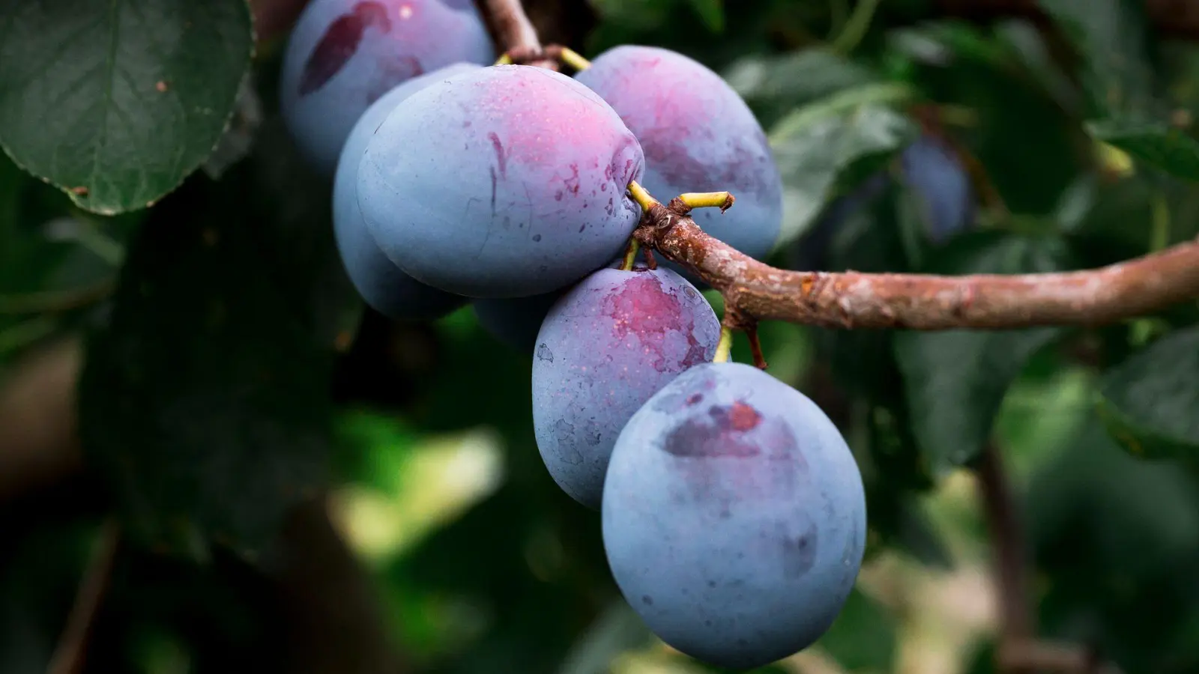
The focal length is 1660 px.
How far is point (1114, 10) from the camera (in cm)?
38.8
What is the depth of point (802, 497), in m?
0.240
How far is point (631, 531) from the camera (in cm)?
24.1
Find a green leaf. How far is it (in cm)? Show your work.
Location: (219, 358)
Edges: (177, 548), (277, 127)
Apparent size = √((277 - 177)² + (548 - 127)²) = 433 px
True size ≈ 9.5 cm
Depth = focal length × true size / apparent size = 1660 × 9.5 / 433 = 36.4 cm
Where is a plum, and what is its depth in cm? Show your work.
Location: (734, 516)
Edges: (707, 365), (758, 664)
Apparent size = √((758 - 707)² + (664 - 365)²) = 303 px
True size ≈ 4.4 cm
Depth = focal length × true size / apparent size = 1660 × 4.4 / 303 = 24.1 cm
